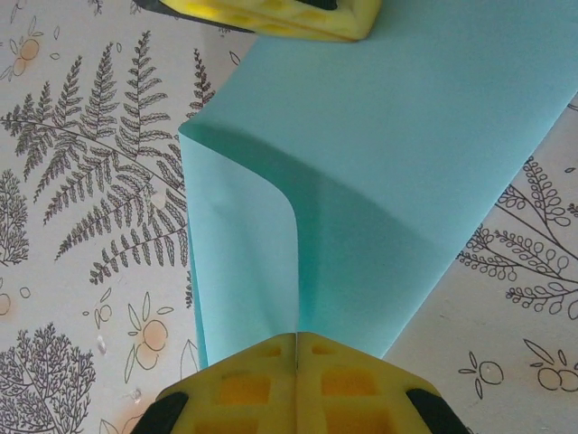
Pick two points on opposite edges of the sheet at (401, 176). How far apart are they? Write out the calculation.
Physical size ~ 10.2 cm
Opposite edges: (187, 189), (518, 170)
Size in the image = sqrt((518 - 187)**2 + (189 - 170)**2) = 332 px
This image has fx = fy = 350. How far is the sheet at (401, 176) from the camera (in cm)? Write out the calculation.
Depth = focal length * physical size / size in the image = 350 * 10.2 / 332 = 10.8 cm
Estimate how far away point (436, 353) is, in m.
0.095
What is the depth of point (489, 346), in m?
0.091
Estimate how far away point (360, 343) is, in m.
0.100
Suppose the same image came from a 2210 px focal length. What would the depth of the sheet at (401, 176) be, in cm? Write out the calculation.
Depth = focal length * physical size / size in the image = 2210 * 10.2 / 332 = 67.9 cm
